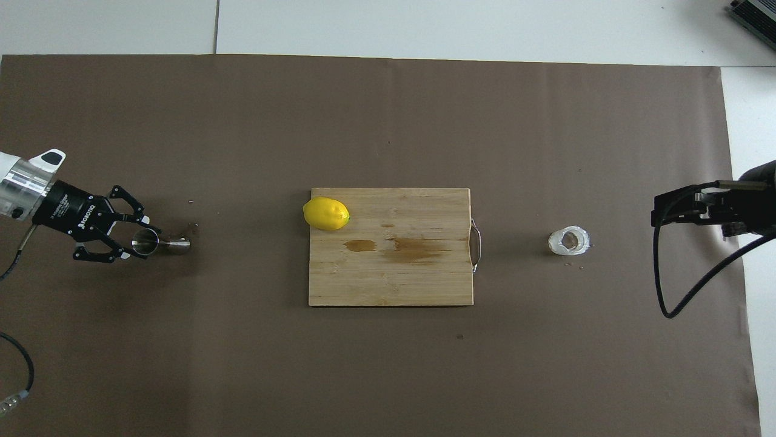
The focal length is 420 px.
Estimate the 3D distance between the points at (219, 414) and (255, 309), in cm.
21.0
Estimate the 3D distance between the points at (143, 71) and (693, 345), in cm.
131.5
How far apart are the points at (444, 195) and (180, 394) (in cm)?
66.0
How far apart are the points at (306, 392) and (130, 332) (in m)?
0.375
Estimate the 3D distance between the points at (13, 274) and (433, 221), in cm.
86.5
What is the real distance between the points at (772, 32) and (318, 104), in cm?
102.2
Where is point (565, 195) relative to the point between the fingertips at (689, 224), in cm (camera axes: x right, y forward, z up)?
-0.6, 35.7, 5.7
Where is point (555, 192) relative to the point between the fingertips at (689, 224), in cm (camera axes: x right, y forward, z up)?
-2.8, 35.6, 6.4
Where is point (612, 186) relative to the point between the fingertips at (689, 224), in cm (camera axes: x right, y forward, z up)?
9.5, 35.9, 7.8
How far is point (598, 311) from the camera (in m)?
0.857
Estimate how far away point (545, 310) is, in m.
0.858
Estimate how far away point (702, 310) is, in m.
0.859
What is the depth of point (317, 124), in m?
0.911
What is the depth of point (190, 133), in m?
0.896
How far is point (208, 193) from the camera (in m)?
0.884
